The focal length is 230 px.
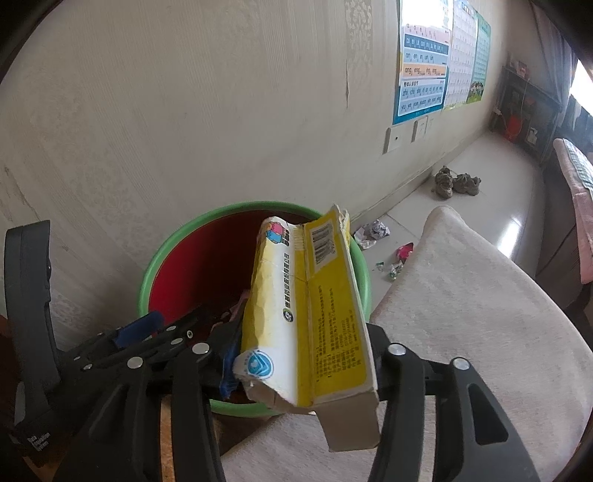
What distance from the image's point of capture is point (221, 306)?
1.164 feet

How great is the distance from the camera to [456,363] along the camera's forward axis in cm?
6.1

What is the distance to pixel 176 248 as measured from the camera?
256 mm

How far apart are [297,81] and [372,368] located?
0.403 metres

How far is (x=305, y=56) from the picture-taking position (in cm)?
27.5

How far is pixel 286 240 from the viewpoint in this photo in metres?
0.121

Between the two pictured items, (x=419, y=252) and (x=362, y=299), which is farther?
(x=419, y=252)

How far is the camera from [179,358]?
0.068 metres

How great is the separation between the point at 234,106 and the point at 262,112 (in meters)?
0.051

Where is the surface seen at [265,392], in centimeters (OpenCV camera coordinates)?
(-1.1, 4.9, 6.8)

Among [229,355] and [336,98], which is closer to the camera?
[229,355]

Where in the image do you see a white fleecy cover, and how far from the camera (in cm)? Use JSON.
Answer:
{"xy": [463, 315], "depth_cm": 18.8}

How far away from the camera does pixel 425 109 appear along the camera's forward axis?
578 mm

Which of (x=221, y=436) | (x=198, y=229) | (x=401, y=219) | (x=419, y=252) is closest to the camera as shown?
(x=221, y=436)

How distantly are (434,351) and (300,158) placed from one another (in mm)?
402

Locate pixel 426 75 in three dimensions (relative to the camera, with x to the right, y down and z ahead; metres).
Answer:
(0.404, -0.542, 0.459)

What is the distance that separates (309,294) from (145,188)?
312 mm

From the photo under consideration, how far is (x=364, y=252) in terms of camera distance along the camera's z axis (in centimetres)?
77.2
